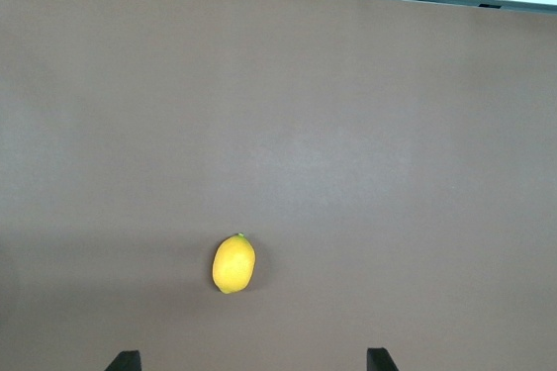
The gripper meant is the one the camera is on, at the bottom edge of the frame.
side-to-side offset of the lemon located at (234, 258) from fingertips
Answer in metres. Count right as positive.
-0.051
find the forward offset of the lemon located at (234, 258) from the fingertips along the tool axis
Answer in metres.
0.389
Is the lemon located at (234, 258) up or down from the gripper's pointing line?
down
